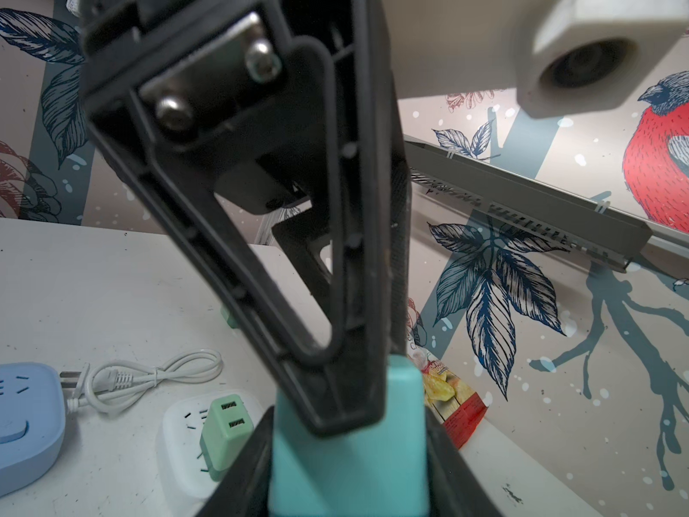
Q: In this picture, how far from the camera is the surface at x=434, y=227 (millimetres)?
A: about 687 mm
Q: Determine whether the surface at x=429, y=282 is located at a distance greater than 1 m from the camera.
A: no
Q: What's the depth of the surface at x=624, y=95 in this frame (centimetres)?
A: about 8.4 cm
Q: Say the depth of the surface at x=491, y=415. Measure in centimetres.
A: about 59.6 cm
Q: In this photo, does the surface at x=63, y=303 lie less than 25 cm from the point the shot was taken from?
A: no
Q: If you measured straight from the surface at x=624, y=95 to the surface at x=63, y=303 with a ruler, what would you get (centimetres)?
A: about 54.1 cm
